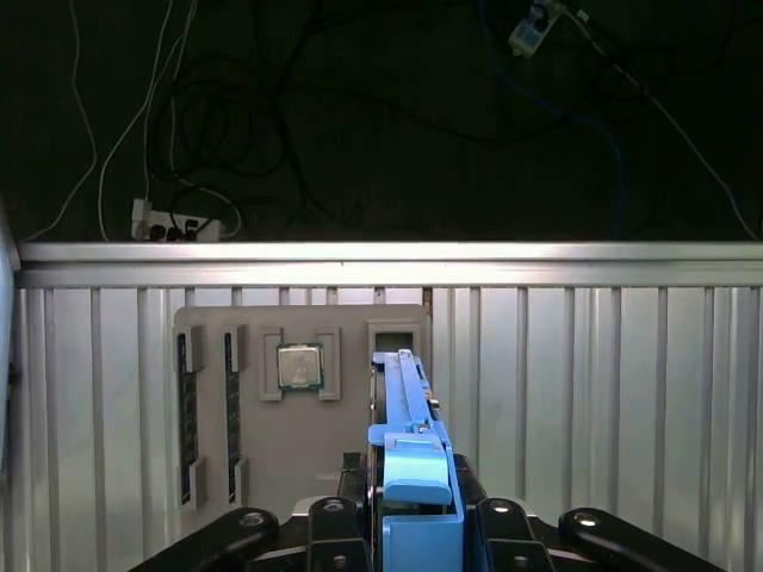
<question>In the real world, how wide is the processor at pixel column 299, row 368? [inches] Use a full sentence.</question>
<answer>The physical width of the processor at pixel column 299, row 368 comes out to 1.4 inches.</answer>
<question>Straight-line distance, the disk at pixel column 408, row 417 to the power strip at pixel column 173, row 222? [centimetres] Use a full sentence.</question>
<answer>Between the disk at pixel column 408, row 417 and the power strip at pixel column 173, row 222, the distance is 119.1 centimetres.</answer>
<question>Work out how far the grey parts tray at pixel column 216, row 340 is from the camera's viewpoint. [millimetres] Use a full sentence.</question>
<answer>The z-distance from the camera to the grey parts tray at pixel column 216, row 340 is 386 millimetres.</answer>
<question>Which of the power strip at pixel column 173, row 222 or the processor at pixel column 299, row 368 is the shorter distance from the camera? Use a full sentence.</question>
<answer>Comparing the power strip at pixel column 173, row 222 with the processor at pixel column 299, row 368, the nearer to the camera is the processor.</answer>
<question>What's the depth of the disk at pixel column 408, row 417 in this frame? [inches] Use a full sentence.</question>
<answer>The depth of the disk at pixel column 408, row 417 is 6.4 inches.</answer>
